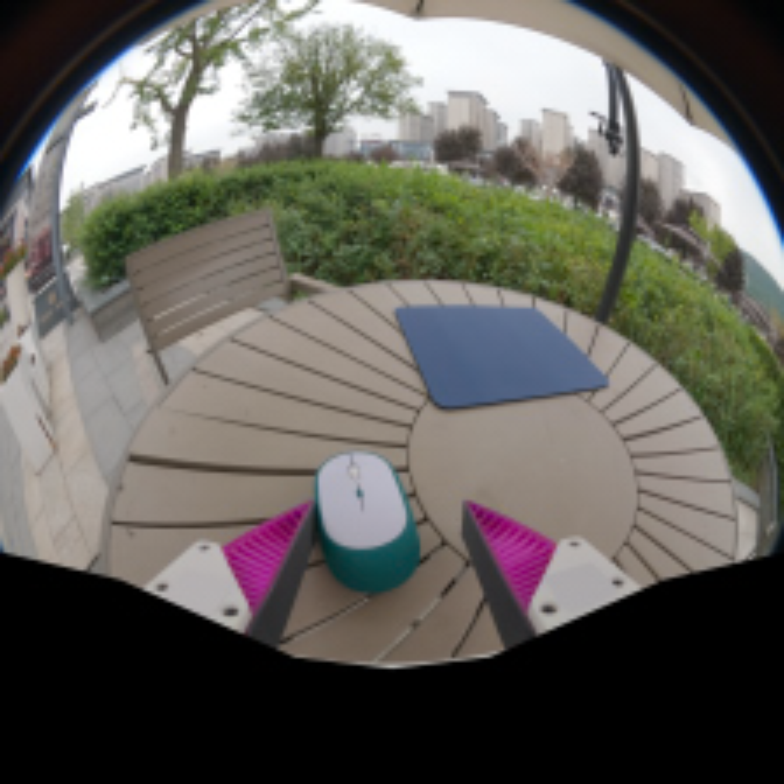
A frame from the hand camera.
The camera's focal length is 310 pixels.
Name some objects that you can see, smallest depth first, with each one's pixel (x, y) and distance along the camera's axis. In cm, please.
- blue mouse pad: [467, 355]; 35.2 cm
- wooden slatted chair: [183, 285]; 62.9 cm

